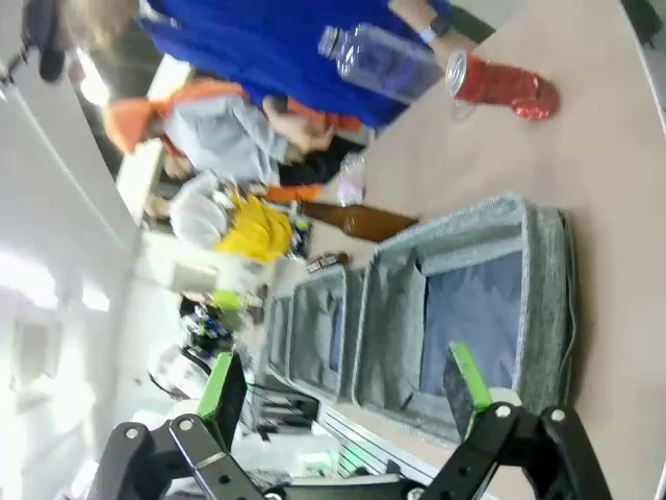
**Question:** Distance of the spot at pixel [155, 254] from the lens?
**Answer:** 555.1 cm

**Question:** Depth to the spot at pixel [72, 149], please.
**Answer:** 283.2 cm

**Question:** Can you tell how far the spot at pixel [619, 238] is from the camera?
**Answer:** 25.3 cm

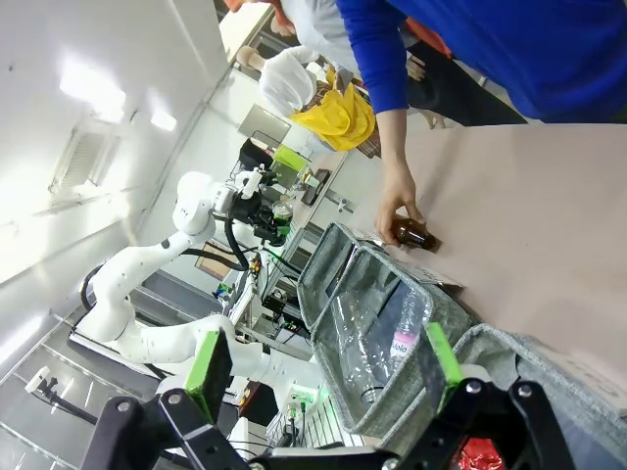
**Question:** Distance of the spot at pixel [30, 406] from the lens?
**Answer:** 222.2 cm

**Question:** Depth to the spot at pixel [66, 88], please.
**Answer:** 193.7 cm

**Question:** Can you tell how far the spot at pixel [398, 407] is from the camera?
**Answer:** 41.2 cm

